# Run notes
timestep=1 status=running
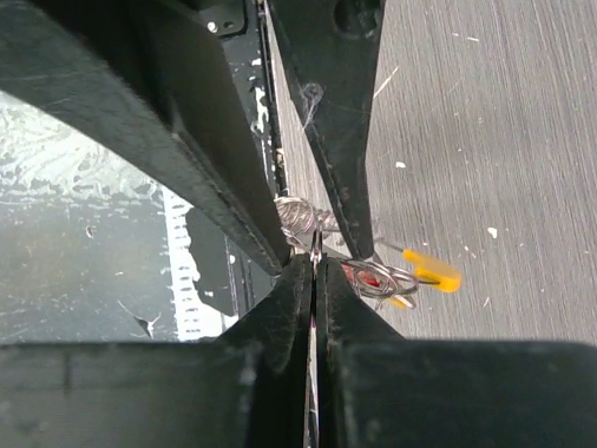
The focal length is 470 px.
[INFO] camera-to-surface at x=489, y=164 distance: 0.421 meters
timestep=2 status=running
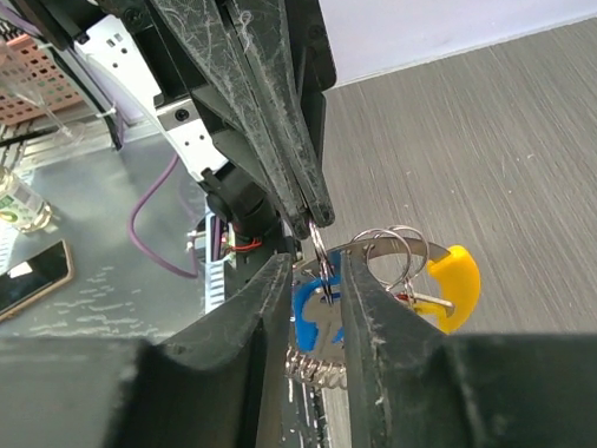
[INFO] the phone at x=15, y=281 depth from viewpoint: 0.712 meters
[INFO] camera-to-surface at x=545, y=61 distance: 0.696 meters
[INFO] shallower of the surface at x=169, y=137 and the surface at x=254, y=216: the surface at x=169, y=137
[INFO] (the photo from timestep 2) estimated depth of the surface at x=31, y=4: 0.438 meters
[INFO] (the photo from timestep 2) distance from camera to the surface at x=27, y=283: 0.703 meters
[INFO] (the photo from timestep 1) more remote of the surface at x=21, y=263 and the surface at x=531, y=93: the surface at x=21, y=263
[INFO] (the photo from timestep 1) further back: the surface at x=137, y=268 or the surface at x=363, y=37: the surface at x=137, y=268
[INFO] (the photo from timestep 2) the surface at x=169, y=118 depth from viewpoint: 0.490 meters
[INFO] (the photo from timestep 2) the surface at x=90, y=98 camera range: 0.801 meters
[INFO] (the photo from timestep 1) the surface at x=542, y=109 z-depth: 0.410 meters
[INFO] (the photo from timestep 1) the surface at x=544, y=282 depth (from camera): 0.409 meters
